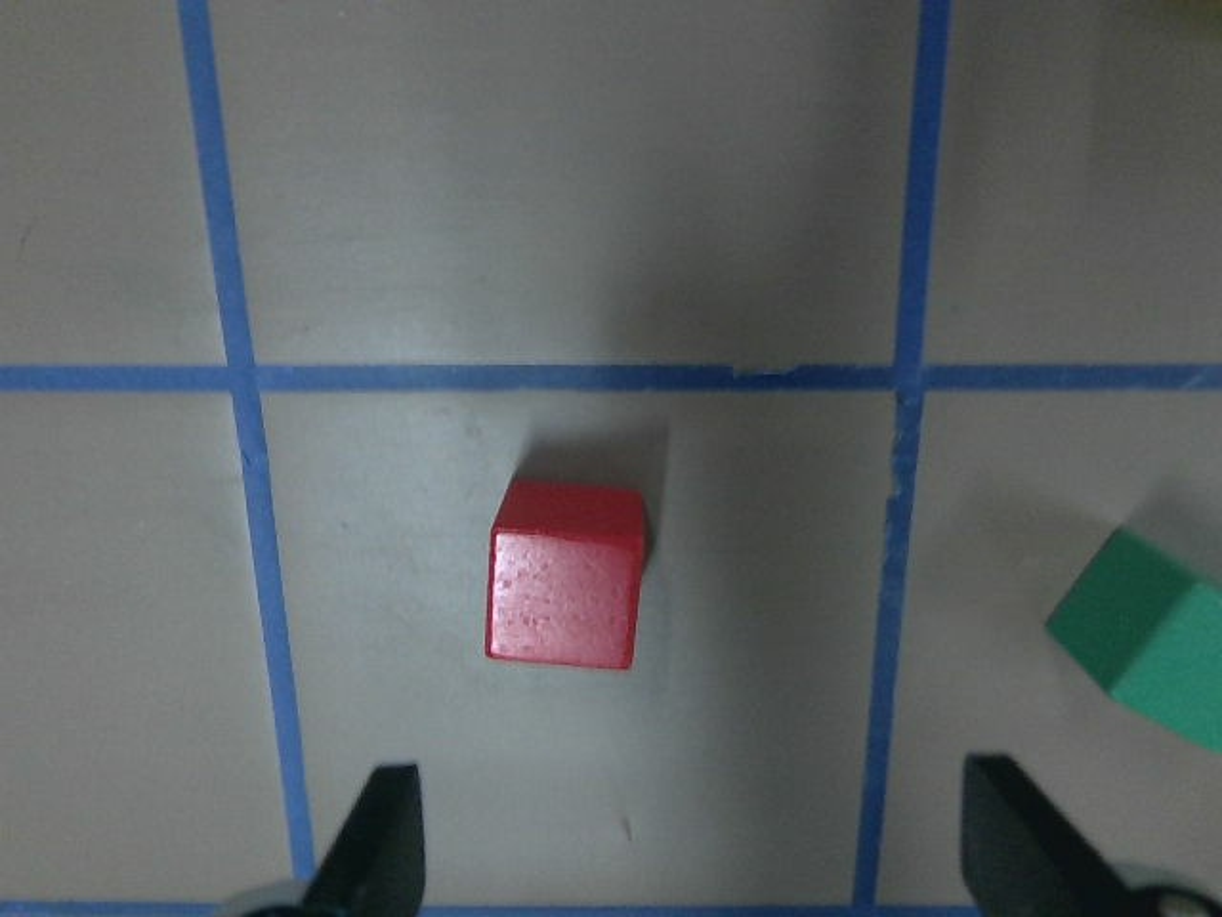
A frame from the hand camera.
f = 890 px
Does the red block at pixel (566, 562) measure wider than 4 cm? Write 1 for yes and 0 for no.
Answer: 1
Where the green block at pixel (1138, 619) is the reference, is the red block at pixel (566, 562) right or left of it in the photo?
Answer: left
